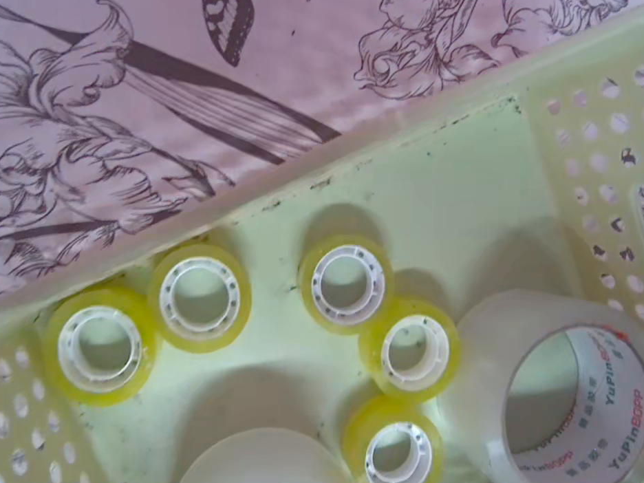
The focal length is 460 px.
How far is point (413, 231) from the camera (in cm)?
24.0
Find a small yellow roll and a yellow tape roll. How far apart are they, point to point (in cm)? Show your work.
Small yellow roll: pixel (388, 420), depth ≈ 22.8 cm
Yellow tape roll: pixel (200, 331), depth ≈ 21.1 cm
Gap in the image plane ≈ 9.9 cm
Depth gap = 22.8 − 21.1 = 1.7 cm
Total distance = √(gap in the image plane² + depth gap²) = √(9.9² + 1.7²) = 10.0 cm
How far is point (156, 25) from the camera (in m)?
0.212
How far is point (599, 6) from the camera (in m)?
0.248
